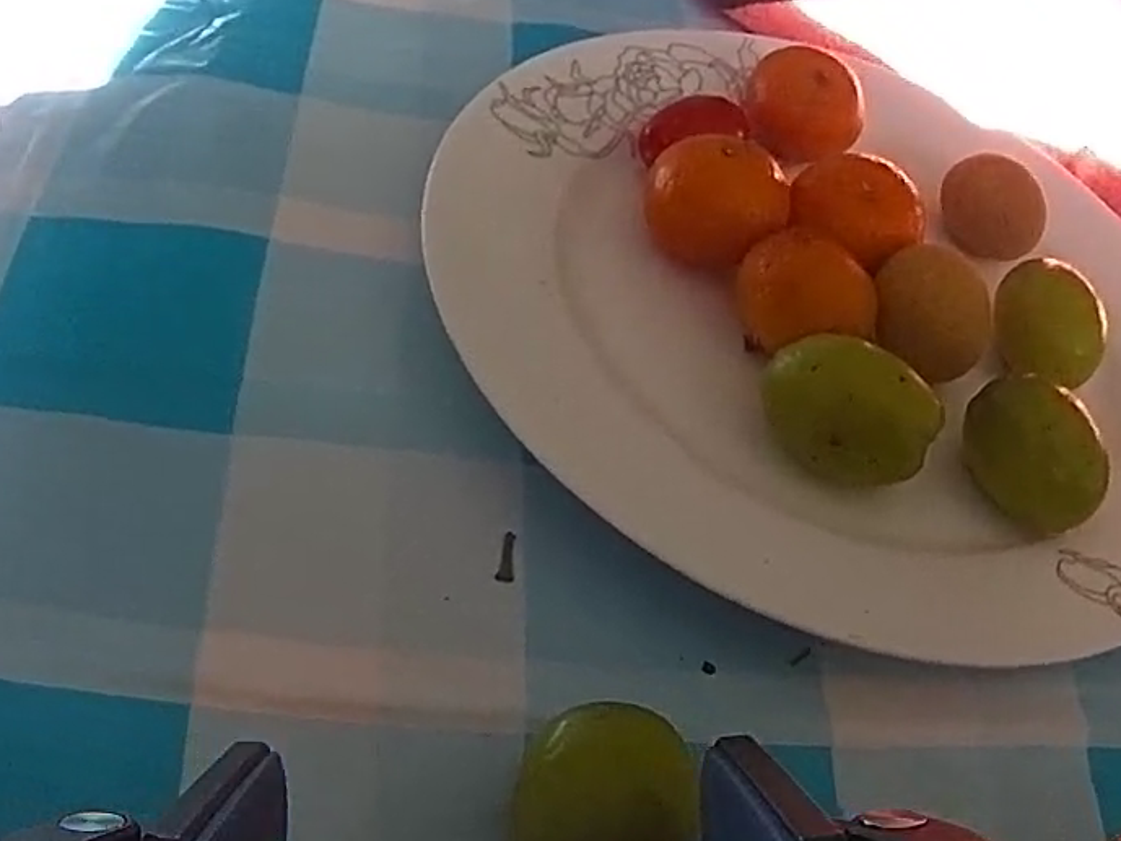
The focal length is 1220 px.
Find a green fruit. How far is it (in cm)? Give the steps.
Pixel: (845, 404)
Endpoints: (765, 368), (927, 452)
Apparent size = sqrt((927 - 765)^2 + (452 - 368)^2) = 182 px
Actual size: about 3.6 cm
Depth = focal length * actual size / apparent size = 1220 * 3.6 / 182 = 24.1 cm
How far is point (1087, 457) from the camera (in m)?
0.229
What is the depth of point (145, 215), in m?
0.261
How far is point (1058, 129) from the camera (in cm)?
33.8
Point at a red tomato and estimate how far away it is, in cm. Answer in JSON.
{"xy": [692, 117], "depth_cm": 28.5}
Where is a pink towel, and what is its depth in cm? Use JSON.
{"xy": [990, 23], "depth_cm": 35.5}
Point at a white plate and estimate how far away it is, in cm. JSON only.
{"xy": [610, 360], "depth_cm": 24.9}
